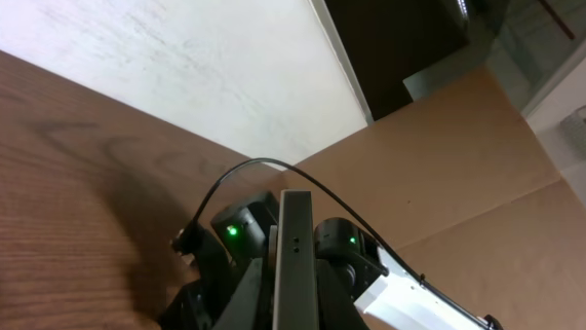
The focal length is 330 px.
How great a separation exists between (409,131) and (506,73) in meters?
2.094

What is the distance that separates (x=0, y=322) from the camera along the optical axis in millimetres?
293

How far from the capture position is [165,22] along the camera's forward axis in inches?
18.46

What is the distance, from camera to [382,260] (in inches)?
13.30

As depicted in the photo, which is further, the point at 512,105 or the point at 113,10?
the point at 512,105

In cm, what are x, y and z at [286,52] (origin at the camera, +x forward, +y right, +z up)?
(63.3, -1.1, 21.4)

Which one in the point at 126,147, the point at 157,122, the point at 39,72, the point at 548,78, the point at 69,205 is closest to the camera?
the point at 69,205

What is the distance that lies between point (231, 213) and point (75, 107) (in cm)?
31.1

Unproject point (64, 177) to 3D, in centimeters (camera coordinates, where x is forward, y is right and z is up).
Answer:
(41.3, -28.1, -1.5)

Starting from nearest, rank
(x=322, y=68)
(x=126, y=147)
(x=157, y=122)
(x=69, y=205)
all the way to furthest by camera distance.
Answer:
(x=69, y=205) → (x=126, y=147) → (x=157, y=122) → (x=322, y=68)

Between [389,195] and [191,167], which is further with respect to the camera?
[389,195]

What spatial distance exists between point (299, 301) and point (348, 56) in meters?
0.807

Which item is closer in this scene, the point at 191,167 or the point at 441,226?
the point at 191,167

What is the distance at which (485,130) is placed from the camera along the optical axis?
0.961m

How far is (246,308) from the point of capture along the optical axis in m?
0.065

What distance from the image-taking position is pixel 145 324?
1.384 feet

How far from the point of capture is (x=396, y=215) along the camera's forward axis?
1.037 m

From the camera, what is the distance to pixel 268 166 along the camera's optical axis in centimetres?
115.7

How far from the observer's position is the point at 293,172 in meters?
1.225

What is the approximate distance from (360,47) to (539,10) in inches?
99.37

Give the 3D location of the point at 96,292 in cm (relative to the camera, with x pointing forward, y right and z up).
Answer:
(38.3, -22.3, -14.5)

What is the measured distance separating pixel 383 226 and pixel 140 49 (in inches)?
32.93

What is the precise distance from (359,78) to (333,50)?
261mm
